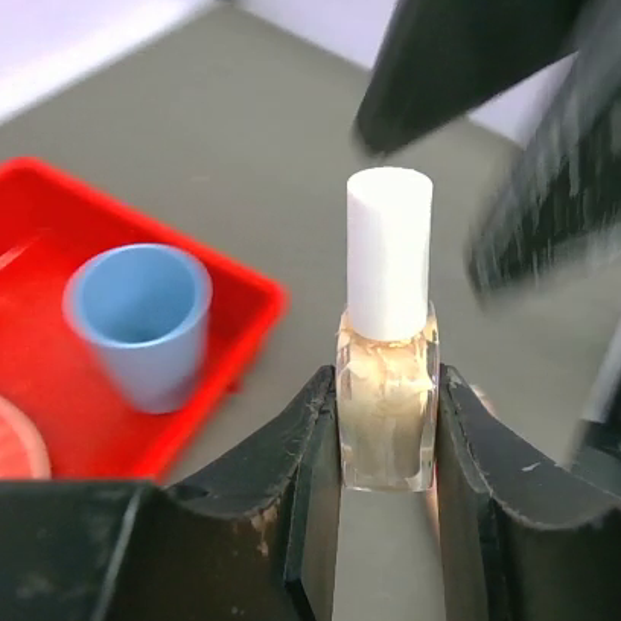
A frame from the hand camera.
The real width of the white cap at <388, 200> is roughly 14 mm.
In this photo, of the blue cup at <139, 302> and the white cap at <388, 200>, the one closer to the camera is the white cap.
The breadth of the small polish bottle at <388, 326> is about 19 mm.
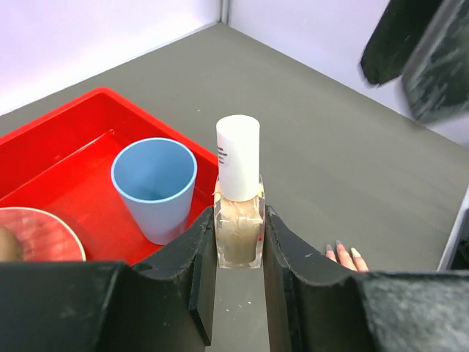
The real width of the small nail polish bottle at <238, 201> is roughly 20 mm.
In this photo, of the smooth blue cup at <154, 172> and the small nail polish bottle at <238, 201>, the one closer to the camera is the small nail polish bottle.
